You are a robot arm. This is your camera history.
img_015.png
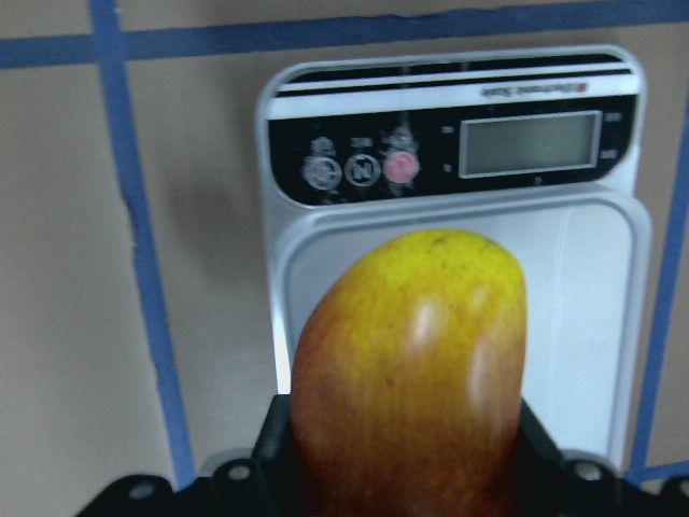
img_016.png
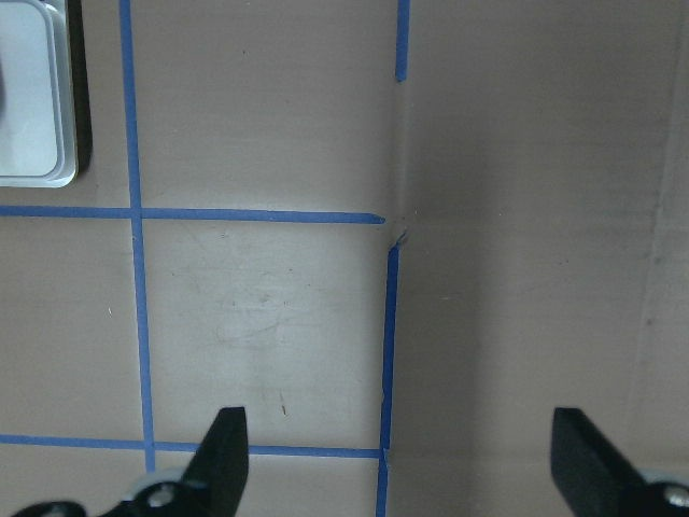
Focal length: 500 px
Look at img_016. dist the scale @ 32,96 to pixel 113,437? About 330mm
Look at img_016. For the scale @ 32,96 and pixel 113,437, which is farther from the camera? Pixel 113,437
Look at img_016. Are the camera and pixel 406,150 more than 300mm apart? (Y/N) Y
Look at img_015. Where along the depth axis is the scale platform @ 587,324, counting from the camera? About 225mm
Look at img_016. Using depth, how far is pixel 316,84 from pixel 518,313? About 280mm
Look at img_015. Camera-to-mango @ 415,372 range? About 116mm
